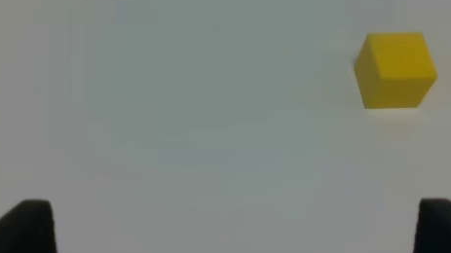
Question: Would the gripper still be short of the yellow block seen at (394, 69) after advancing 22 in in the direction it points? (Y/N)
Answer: N.

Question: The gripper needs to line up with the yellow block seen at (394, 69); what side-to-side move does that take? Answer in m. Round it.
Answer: right 0.10

